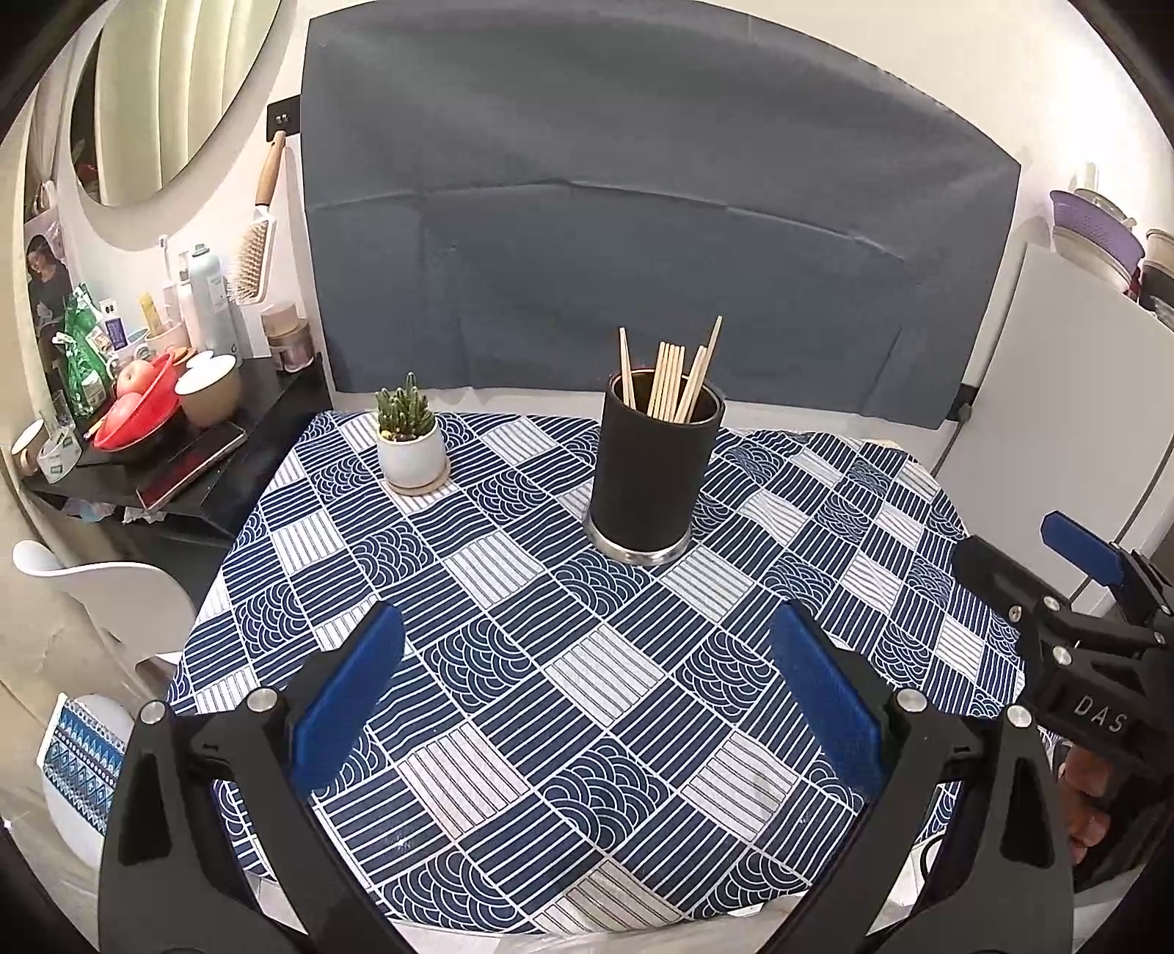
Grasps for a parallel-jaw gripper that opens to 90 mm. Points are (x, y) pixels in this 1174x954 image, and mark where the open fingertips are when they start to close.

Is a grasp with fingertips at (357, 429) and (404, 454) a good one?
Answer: No

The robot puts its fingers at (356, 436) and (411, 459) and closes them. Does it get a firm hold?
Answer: No

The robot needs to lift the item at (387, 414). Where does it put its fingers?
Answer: [[366, 422], [439, 404]]

